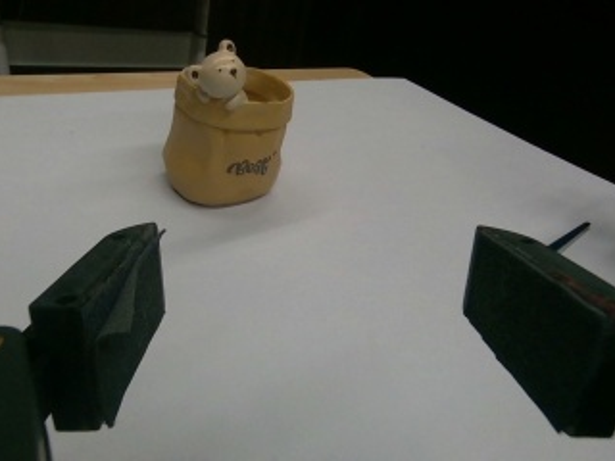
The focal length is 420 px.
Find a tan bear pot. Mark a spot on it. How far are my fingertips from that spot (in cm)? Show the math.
Where the fingertips would meet: at (308, 258), depth ≈ 11.4 cm
Tan bear pot: at (223, 145), depth ≈ 26.4 cm
Ahead = object depth - fingertip depth = 26.4 - 11.4 = 15.0 cm
Right of the fingertips ≈ -4.1 cm
Down from the fingertips ≈ -6.2 cm
Total distance = √(ahead² + right² + down²) = √(15.0² + (-4.1)² + (-6.2)²) = 16.7 cm
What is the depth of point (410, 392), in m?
0.206
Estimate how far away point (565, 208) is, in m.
0.420
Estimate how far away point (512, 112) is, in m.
0.873
